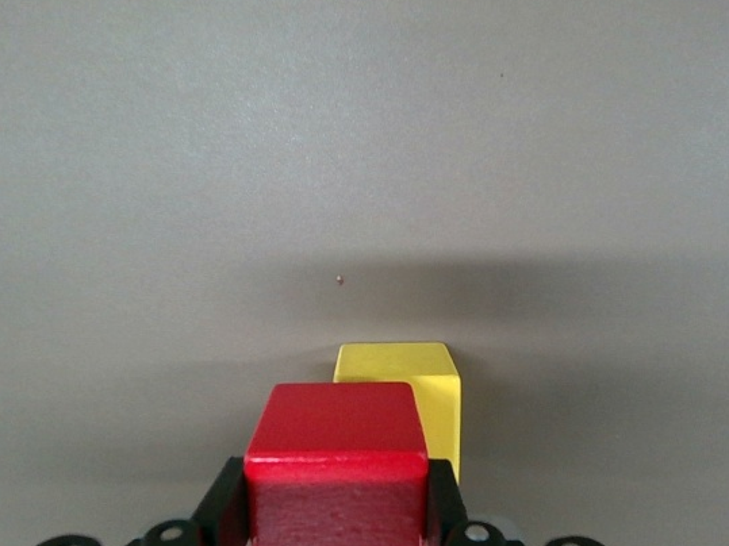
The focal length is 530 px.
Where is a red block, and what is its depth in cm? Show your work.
Pixel: (337, 464)
Edge pixels: (249, 493), (425, 490)
Size in the image = √((425 − 249)² + (493 − 490)²) = 176 px
Actual size ≈ 4.9 cm
Depth = focal length × actual size / size in the image = 530 × 4.9 / 176 = 14.8 cm
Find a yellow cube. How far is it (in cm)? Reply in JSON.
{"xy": [422, 364], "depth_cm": 22.1}
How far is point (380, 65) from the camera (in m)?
0.226
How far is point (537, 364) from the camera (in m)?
0.250
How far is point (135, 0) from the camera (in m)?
0.221
